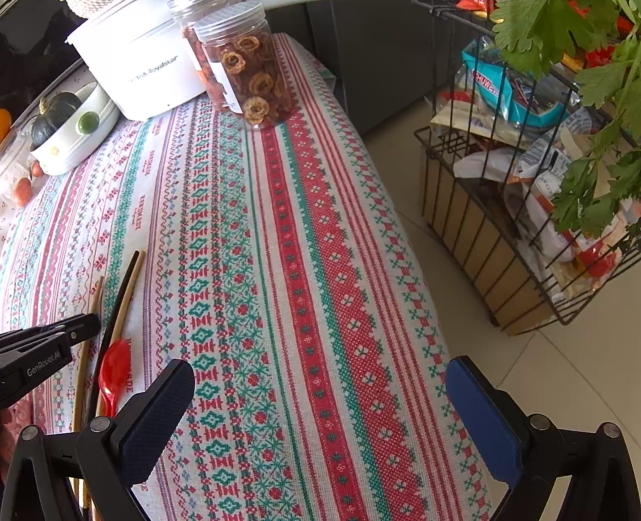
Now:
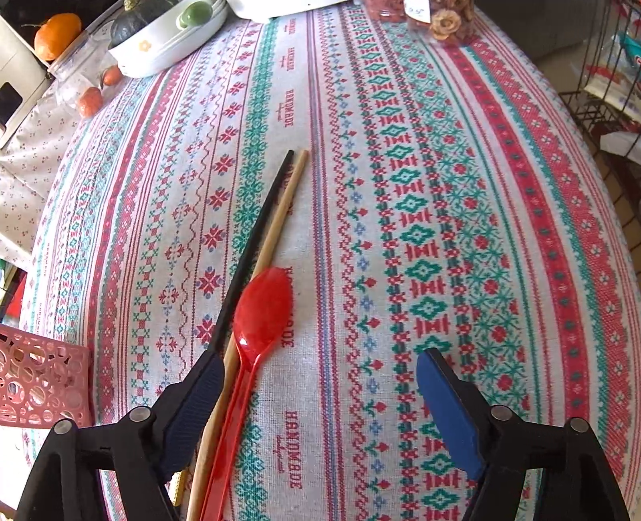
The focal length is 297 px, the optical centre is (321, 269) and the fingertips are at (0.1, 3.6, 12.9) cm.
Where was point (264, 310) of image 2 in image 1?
[116, 367]
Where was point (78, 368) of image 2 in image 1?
[23, 417]
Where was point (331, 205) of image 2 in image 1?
[152, 292]
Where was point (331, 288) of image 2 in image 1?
[150, 351]
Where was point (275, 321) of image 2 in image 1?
[122, 375]
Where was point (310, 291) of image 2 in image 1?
[140, 354]
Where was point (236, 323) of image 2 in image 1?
[102, 376]
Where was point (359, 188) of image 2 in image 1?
[169, 277]
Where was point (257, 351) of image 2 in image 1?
[113, 395]
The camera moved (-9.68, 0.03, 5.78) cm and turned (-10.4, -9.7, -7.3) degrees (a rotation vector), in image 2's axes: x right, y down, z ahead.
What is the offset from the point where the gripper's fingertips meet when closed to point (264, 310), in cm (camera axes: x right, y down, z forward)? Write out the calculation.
Match in image 1: (116, 367)
Lens distortion: too large to triangulate
Estimated depth ≈ 14.0 cm
Right of the camera = (x - centre x) × depth / focal length = (264 - 321) × 14.0 / 297 = -2.7 cm
Down from the camera = (y - centre y) × depth / focal length = (310 - 269) × 14.0 / 297 = 1.9 cm
Offset = (right, down, depth) - fingertips = (-2.7, 1.9, 14.0) - (0.1, 3.6, 12.9) = (-2.8, -1.7, 1.1) cm
Between the fingers? maybe
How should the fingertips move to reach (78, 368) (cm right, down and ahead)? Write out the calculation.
Match in image 1: (23, 417)
Lens distortion: too large to triangulate
Estimated depth ≈ 16.2 cm
Right of the camera ≈ -18.9 cm
Down from the camera ≈ 7.6 cm
Offset = (right, down, depth) - fingertips = (-18.9, 7.6, 16.2) - (0.1, 3.6, 12.9) = (-19.0, 4.0, 3.3) cm
Between the fingers? no
